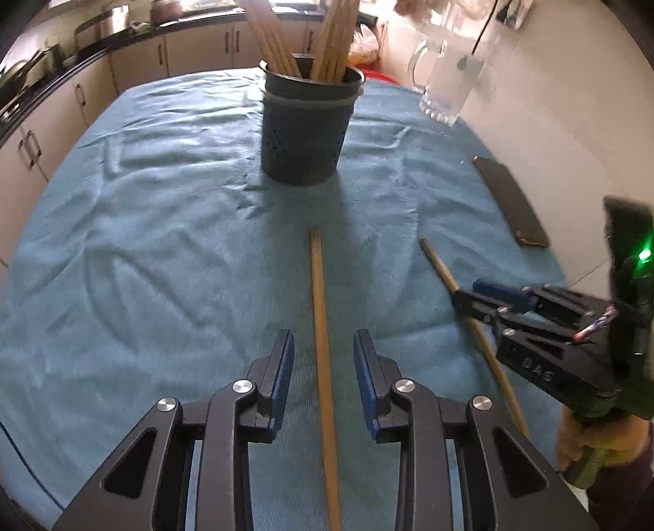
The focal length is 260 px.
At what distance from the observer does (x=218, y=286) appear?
0.164m

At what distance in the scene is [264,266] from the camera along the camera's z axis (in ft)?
0.585

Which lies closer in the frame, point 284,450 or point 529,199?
point 284,450

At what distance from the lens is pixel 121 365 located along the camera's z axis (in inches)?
4.69

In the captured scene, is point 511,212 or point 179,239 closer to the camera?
point 179,239

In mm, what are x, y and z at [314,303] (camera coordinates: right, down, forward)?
(-9, 25, 170)

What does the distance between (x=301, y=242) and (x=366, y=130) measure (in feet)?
0.669

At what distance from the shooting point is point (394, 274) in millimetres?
194

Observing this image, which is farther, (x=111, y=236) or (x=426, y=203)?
(x=426, y=203)

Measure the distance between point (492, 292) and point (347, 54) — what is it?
0.235 m

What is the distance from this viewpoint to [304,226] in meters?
0.203

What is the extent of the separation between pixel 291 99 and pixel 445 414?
194 mm

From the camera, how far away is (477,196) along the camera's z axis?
10.98 inches

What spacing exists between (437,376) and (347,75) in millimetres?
252

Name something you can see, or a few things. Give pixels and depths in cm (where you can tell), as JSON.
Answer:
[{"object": "blue cloth", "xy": [159, 243], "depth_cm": 16.9}, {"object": "glass jug", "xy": [450, 72]}, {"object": "dark utensil holder", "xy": [306, 130], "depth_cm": 17.4}, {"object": "dark phone", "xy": [509, 201], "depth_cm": 28.2}]

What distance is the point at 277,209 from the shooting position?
20.7cm

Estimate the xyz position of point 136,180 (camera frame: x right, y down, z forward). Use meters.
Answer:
(-0.192, -0.087, 0.197)

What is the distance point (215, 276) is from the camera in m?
0.167
